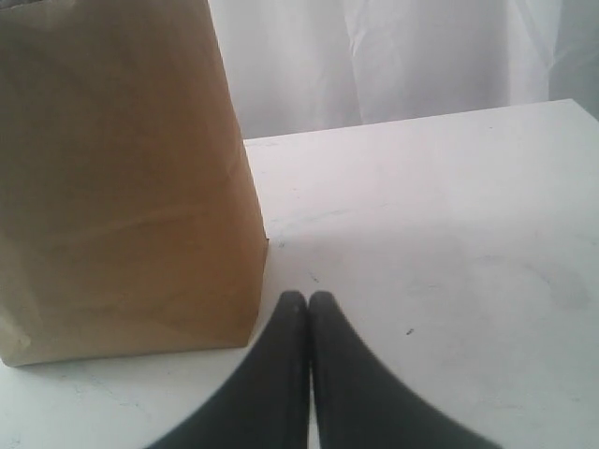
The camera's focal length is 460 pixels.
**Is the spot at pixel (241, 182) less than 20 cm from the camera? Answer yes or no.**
No.

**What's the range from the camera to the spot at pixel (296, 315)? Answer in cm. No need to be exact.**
Its depth is about 10 cm.

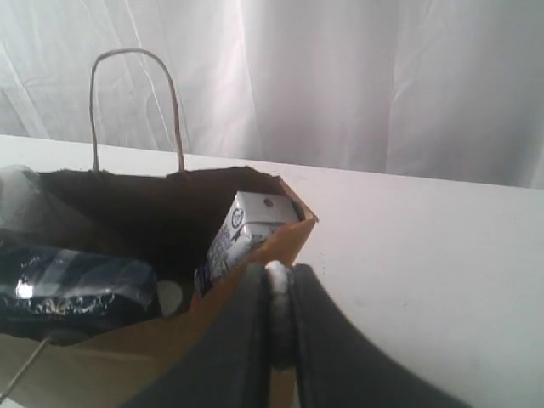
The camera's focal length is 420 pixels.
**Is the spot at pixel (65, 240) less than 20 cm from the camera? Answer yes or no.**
No.

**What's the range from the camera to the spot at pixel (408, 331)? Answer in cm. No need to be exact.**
Its depth is about 48 cm.

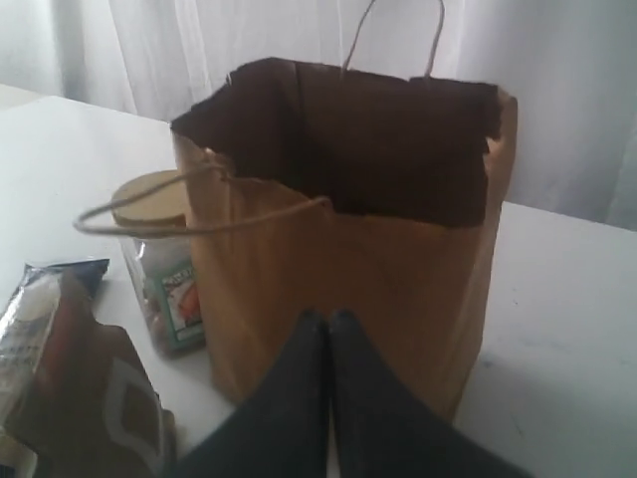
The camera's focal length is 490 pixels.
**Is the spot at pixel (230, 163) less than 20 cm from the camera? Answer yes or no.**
No.

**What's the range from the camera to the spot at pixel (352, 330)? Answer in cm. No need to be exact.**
Its depth is about 10 cm.

